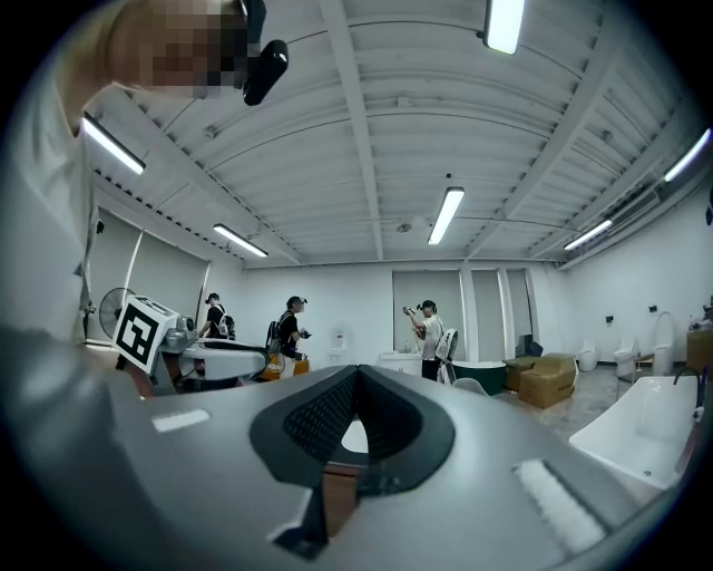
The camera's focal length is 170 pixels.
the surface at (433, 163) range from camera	141 cm
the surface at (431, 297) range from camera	339 cm
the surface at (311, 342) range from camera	342 cm
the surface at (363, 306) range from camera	346 cm
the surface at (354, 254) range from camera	362 cm
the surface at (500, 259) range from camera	312 cm
